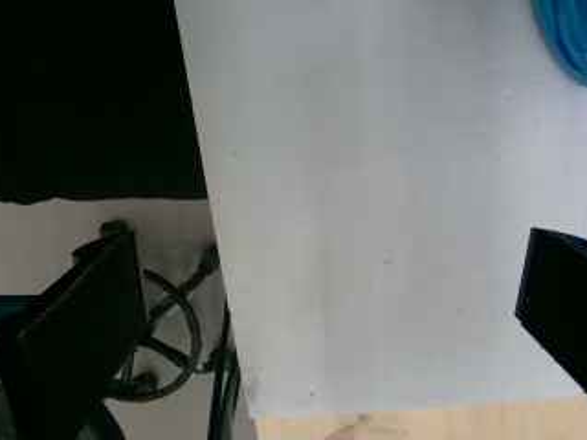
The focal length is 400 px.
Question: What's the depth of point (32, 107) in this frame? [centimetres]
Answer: 31 centimetres

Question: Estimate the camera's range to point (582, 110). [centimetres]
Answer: 21 centimetres

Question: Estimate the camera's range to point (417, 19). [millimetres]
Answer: 207 millimetres

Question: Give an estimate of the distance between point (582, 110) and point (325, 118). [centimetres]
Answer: 14 centimetres

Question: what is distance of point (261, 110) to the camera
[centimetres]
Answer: 22 centimetres

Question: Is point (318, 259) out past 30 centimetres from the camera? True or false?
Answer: false

